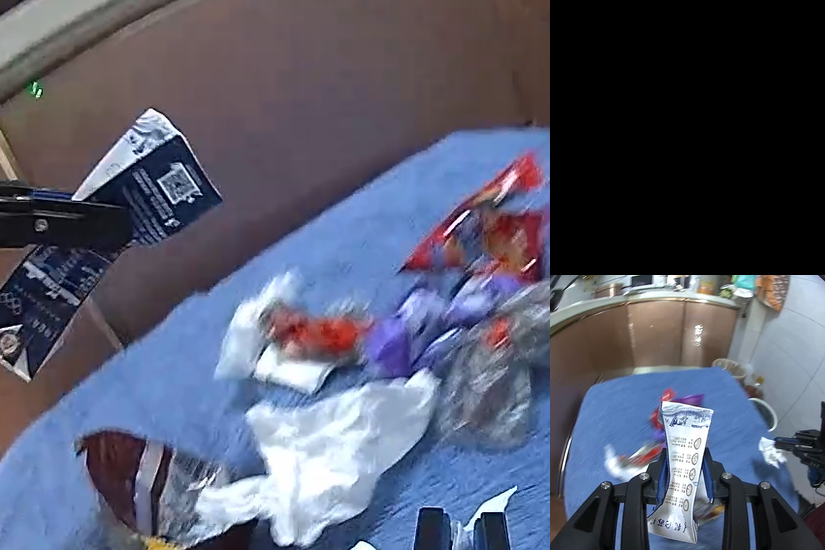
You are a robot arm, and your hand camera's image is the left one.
The surface at (261, 430) has a depth from the camera of 25.3 centimetres.
The surface at (470, 259) has a depth from the camera of 32.3 centimetres.
The surface at (56, 172) has a depth from the camera of 58.1 centimetres.
The surface at (129, 227) has a depth from the camera of 23.3 centimetres.
The surface at (5, 113) has a depth from the camera of 54.9 centimetres.
The surface at (438, 471) has a depth from the camera of 25.0 centimetres.
